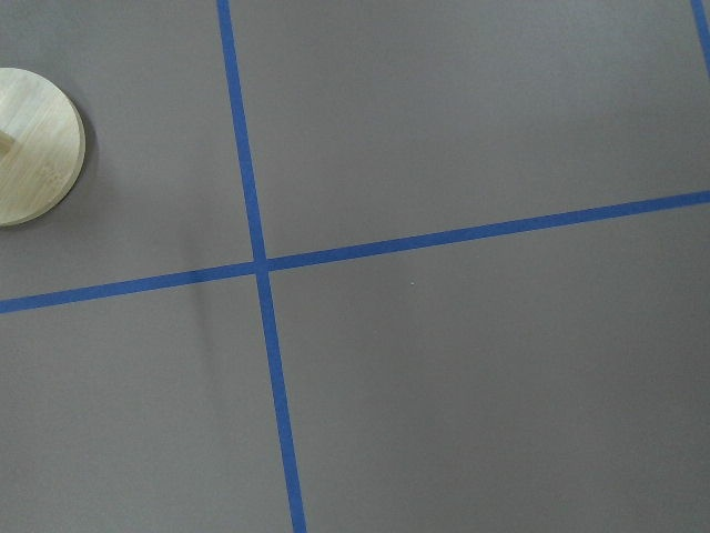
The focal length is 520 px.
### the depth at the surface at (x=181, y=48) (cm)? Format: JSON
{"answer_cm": 42.3}

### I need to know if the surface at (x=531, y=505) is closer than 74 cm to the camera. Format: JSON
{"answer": true}

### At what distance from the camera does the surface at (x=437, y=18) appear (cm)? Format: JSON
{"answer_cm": 43.2}

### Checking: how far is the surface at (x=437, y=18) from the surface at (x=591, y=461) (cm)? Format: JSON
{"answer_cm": 37.9}

